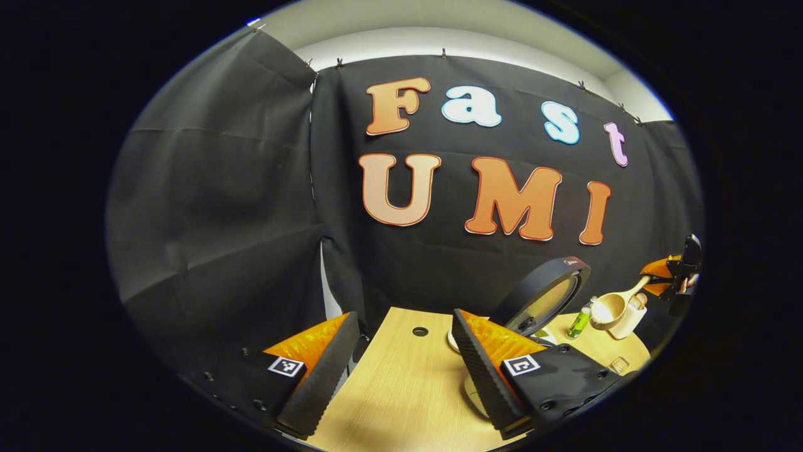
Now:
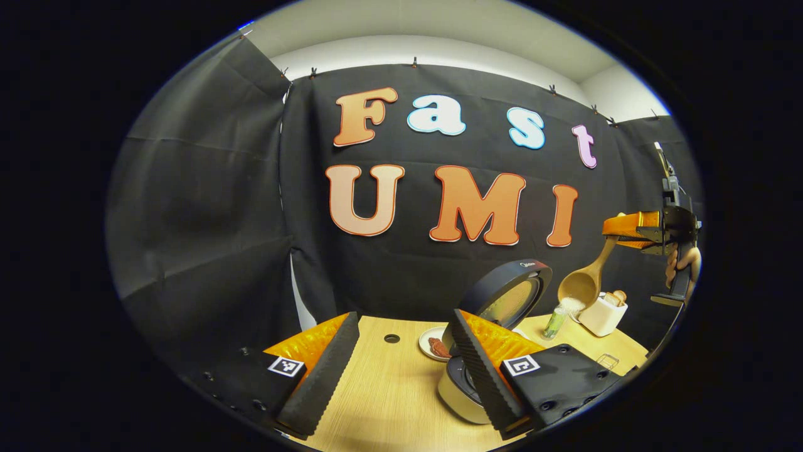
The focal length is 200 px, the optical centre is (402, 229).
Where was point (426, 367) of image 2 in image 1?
[453, 362]
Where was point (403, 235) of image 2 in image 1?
[438, 226]
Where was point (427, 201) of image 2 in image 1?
[464, 192]
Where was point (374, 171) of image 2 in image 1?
[409, 160]
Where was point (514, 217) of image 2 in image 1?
[549, 212]
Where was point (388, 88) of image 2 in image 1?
[420, 78]
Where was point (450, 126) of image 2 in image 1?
[485, 117]
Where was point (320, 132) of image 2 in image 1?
[352, 121]
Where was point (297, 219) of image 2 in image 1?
[329, 208]
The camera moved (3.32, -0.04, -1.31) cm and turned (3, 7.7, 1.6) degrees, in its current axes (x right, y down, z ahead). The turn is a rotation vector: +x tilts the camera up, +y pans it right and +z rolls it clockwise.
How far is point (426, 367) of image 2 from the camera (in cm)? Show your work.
Match in image 1: (453, 362)
Lens distortion: too large to triangulate
Depth by eye ≈ 47.7 cm
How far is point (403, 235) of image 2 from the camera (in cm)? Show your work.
Match in image 1: (438, 226)
Lens distortion: small
Corrected for the turn = (438, 226) rotated by (-3, -7.7, -1.6) degrees = (411, 236)
Parallax in x = 411 - 403 = 8 px, too small to triangulate
Depth by eye ≈ 77.0 cm
